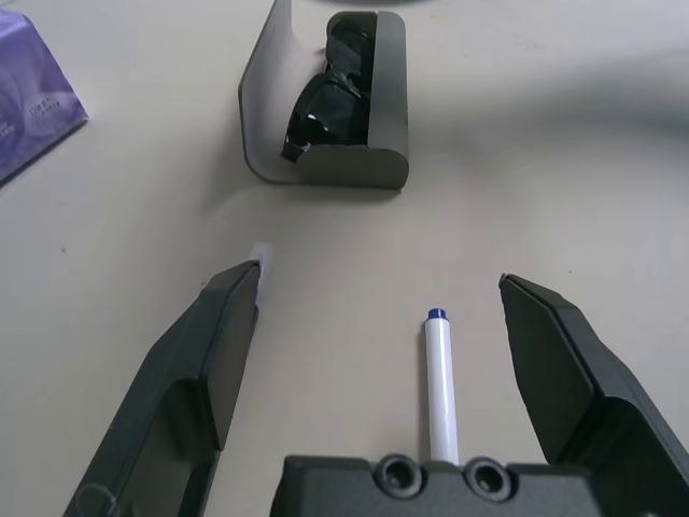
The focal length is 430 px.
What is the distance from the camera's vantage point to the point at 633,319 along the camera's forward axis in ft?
0.58

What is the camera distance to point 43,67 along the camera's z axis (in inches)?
9.18

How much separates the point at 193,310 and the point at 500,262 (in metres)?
0.15

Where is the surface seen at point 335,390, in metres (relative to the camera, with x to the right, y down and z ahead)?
(-0.003, 0.050, 0.162)

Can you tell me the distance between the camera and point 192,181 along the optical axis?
0.773 ft

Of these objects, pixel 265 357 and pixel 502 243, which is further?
pixel 502 243

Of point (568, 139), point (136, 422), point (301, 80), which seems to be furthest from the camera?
point (301, 80)

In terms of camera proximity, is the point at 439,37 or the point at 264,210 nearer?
the point at 264,210

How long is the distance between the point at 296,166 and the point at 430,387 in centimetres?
12.8

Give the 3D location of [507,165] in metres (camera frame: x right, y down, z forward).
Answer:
(0.092, -0.054, 0.238)

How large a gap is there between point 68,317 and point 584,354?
0.20 m

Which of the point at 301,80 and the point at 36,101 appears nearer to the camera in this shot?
the point at 36,101

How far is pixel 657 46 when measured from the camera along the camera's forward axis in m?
0.32

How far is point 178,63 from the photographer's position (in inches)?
12.41

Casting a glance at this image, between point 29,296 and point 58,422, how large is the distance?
0.219ft

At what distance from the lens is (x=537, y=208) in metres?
0.22

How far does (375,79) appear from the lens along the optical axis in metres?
0.25

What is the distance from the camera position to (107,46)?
0.33 m

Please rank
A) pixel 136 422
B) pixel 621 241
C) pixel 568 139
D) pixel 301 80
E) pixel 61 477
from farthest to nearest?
pixel 301 80 → pixel 568 139 → pixel 621 241 → pixel 61 477 → pixel 136 422

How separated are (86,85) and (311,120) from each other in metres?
0.19

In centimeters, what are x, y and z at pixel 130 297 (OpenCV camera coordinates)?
(-9.5, 1.7, 18.9)

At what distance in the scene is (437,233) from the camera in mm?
209

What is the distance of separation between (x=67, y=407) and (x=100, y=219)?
10.0cm
